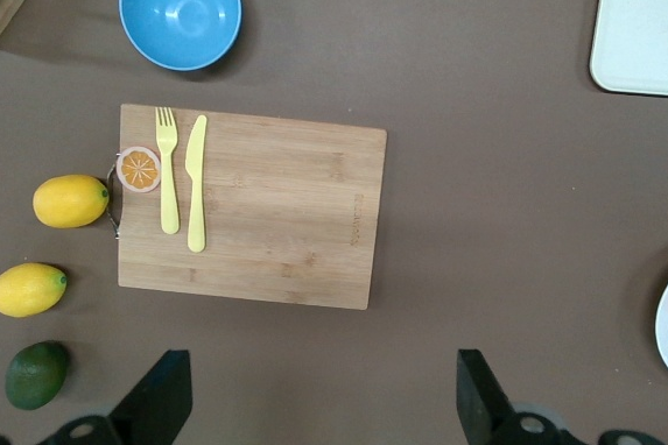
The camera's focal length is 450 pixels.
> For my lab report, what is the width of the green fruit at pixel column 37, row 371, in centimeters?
6.6
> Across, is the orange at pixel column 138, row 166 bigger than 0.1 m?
no
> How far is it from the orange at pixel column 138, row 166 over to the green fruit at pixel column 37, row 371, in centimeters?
28.9
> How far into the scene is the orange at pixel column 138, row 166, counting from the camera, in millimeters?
559
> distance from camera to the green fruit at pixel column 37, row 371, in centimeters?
56.4
